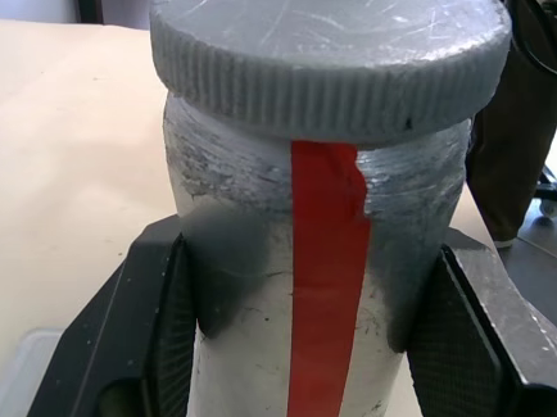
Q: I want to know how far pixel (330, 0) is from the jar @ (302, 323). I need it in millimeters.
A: Around 45 millimeters
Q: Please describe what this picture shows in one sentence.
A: A worn cylindrical container with a ribbed grey lid and a red vertical strip is positioned between two dark gripper fingers, with a pale tabletop behind it.
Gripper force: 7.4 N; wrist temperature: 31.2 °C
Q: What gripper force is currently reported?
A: The reported force is 7.4 N.
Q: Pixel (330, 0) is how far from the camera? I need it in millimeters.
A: Around 69 millimeters
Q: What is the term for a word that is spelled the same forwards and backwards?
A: Such a word is called a palindrome.
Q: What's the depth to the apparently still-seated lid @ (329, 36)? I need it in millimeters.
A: Around 60 millimeters
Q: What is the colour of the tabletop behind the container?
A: The tabletop is a pale cream or beige colour.
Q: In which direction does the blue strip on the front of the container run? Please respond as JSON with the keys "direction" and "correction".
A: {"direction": "vertical", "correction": "The strip on the container is red, not blue."}
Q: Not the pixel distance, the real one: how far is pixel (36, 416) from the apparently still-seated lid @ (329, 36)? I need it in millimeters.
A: Around 56 millimeters
